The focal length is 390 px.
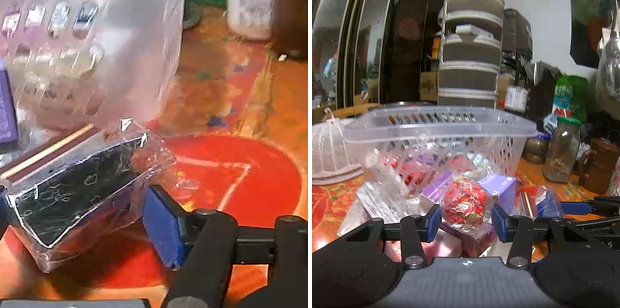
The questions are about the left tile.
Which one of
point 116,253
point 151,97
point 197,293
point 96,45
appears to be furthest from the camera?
point 151,97

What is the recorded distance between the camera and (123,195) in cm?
13.7

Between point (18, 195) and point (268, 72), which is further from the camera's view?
point (268, 72)

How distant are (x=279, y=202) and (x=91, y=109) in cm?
13.1

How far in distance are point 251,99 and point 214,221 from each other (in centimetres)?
21.8

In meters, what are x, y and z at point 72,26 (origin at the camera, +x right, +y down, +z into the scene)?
(-0.046, -0.074, 0.210)

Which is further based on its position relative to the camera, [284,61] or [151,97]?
[284,61]

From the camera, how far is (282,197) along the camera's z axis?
0.208 metres

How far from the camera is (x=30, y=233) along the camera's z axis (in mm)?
118

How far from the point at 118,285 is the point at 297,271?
0.106 m

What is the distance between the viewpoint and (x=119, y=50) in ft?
0.719

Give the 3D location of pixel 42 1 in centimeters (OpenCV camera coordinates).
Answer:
(-6.2, -8.7, 19.9)

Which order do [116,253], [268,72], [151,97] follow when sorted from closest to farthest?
1. [116,253]
2. [151,97]
3. [268,72]

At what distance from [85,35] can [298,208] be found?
156 mm

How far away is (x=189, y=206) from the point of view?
0.672ft

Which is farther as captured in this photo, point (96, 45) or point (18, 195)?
point (96, 45)

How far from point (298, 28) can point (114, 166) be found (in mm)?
289

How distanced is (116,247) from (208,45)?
0.285 metres

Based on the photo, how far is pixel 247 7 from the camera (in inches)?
15.28

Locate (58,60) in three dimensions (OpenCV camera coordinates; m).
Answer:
(-0.059, -0.057, 0.227)

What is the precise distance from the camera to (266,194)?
0.210 meters

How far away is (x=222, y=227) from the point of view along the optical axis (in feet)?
0.317

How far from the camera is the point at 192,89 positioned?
31.7 centimetres
